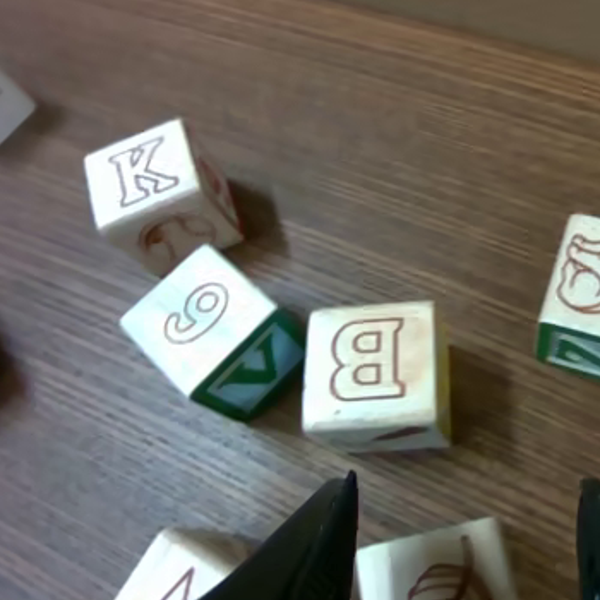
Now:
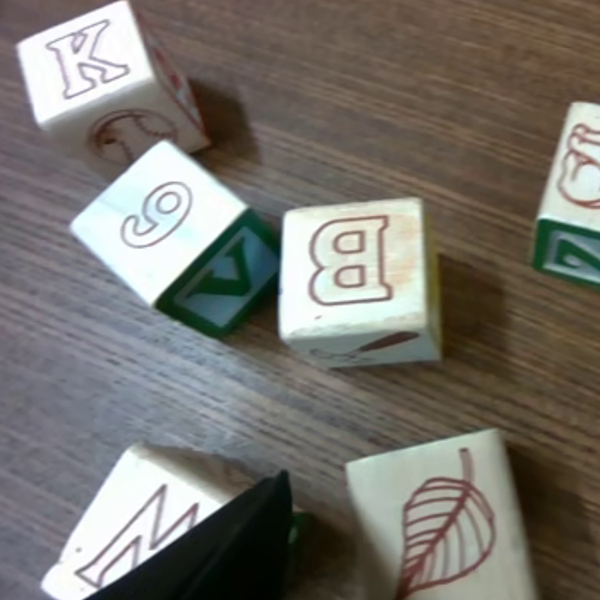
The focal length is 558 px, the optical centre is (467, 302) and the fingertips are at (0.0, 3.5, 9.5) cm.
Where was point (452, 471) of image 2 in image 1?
[453, 558]
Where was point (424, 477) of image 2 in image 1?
[428, 564]
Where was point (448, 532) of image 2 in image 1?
out of view
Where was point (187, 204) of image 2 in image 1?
[224, 304]
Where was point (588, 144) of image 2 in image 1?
[585, 253]
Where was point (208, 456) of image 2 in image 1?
[231, 537]
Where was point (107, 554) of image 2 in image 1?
out of view
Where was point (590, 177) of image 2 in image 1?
[586, 284]
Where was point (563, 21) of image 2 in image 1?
[567, 128]
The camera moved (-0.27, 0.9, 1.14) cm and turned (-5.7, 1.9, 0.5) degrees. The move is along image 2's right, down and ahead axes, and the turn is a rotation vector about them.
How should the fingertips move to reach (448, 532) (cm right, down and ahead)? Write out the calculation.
Match in image 1: out of view, so can't triangulate
Depth by eye ≈ 9.6 cm
Right of the camera = (x - centre x) * depth / focal length = (448 - 467) * 9.6 / 558 = -0.3 cm
Down from the camera = (y - centre y) * depth / focal length = (532 - 302) * 9.6 / 558 = 4.0 cm
From the fingertips = (right, down, depth) - fingertips = (-0.3, 4.0, 9.6) - (0.0, 3.5, 9.5) = (-0.3, 0.5, 0.1) cm
Is that point where the fingertips would close? yes
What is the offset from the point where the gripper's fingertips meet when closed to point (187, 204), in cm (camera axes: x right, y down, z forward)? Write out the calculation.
Match in image 1: (224, 304)
Lens distortion: small
Corrected for the turn = (224, 304) rotated by (5.7, -1.9, -0.5) degrees = (200, 250)
Disparity in y = 250 - 204 = 46 px
Pixels from centre = 250 - 302 = -52 px
Depth = (focal length * move down - pixels from centre * move ahead) / disparity = (558 * 0.9 - (-52) * 1.14) / 46 = (502.2 - (-59.28)) / 46 = 561.48 / 46 = 12.2 cm
Right of the camera = (x - centre x) * depth / focal length = (187 - 467) * 12.2 / 558 = -6.1 cm
Down from the camera = (y - centre y) * depth / focal length = (204 - 302) * 12.2 / 558 = -2.1 cm
From the fingertips = (right, down, depth) - fingertips = (-6.1, -2.1, 12.2) - (0.0, 3.5, 9.5) = (-6.1, -5.6, 2.7) cm
Is that point where the fingertips would close? no
